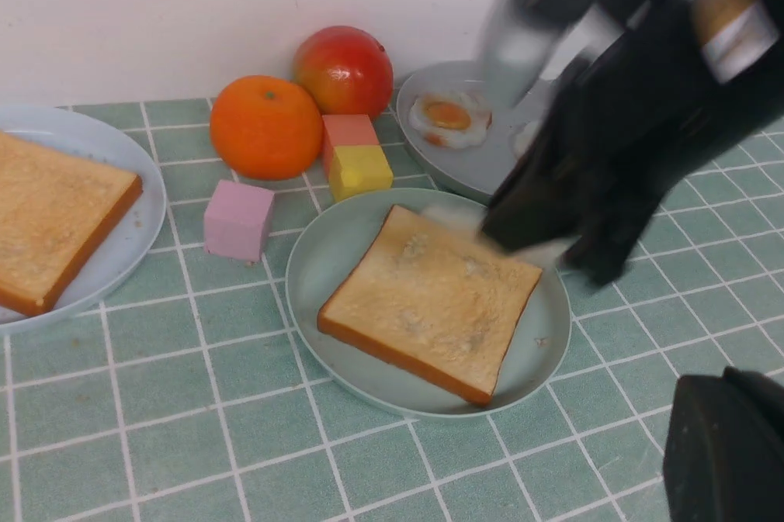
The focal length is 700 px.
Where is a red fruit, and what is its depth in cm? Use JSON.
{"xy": [343, 70], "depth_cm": 51.5}
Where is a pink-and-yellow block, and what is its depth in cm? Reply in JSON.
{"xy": [355, 157], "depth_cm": 49.2}
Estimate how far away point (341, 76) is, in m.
0.52
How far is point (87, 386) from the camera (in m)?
0.37
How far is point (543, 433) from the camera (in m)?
0.41
